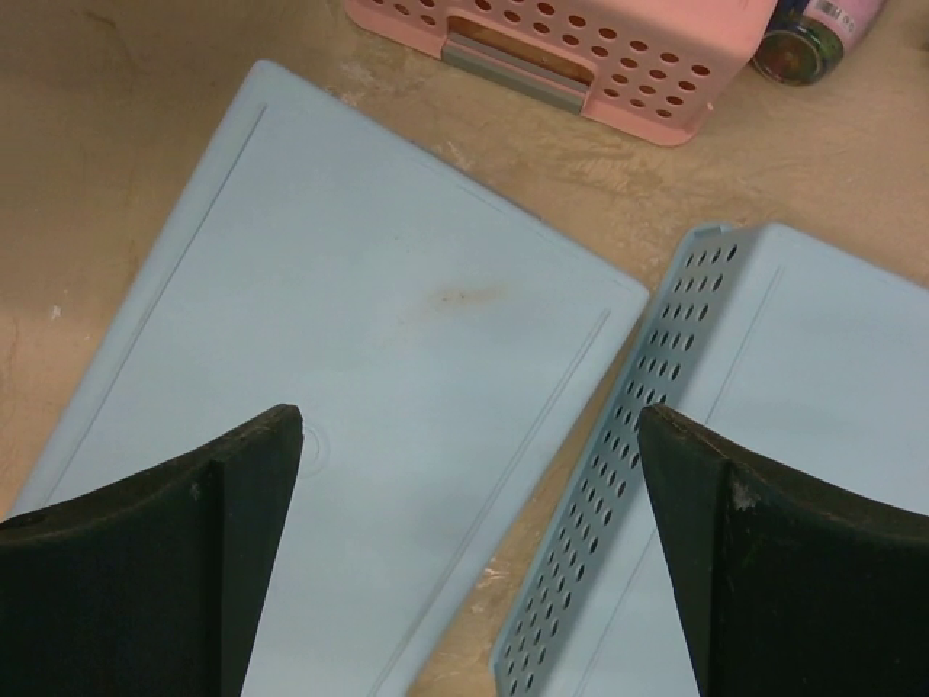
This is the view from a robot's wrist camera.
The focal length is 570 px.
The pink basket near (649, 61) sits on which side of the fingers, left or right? Right.
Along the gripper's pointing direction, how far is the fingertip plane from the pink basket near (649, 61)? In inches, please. 7.2 in.
